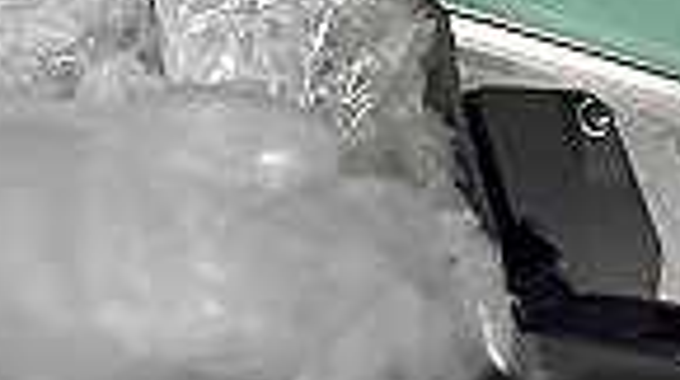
Taking 46 centimetres as the threshold, is point (621, 68) beyond it from the camera? Reply YES or NO.
YES

Taking 31 centimetres as the threshold, is point (490, 147) beyond it from the camera? Reply YES or NO.
YES

Taking 40 centimetres as the threshold, is point (480, 11) beyond it from the camera? Reply YES or NO.
YES

Taking 200 centimetres as the threshold, is point (569, 49) beyond it from the camera? Reply YES or NO.
NO

